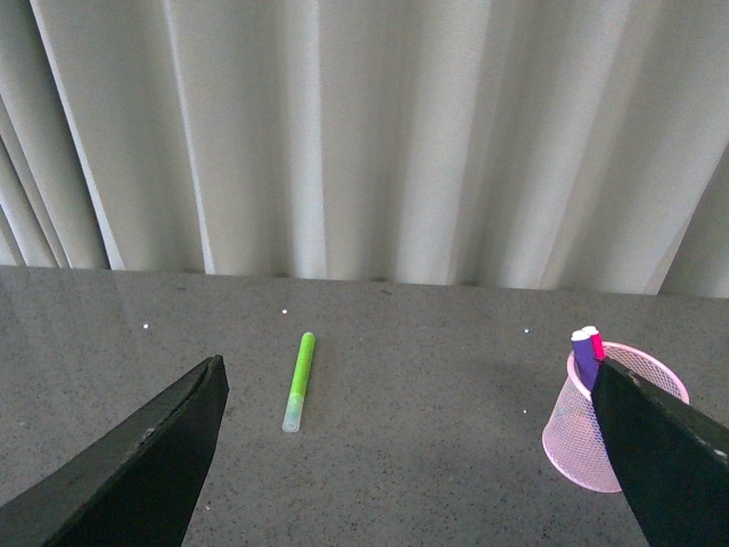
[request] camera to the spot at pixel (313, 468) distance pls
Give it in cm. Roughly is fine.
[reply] Maybe 39cm.
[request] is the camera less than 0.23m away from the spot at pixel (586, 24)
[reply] no
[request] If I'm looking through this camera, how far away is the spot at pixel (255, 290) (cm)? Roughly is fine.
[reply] It's roughly 63cm from the lens.
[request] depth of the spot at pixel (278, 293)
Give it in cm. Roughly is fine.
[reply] Maybe 62cm.
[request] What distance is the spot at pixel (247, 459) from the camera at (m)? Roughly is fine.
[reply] The spot at pixel (247, 459) sits about 0.40m away.
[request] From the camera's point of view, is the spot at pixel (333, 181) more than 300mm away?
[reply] yes
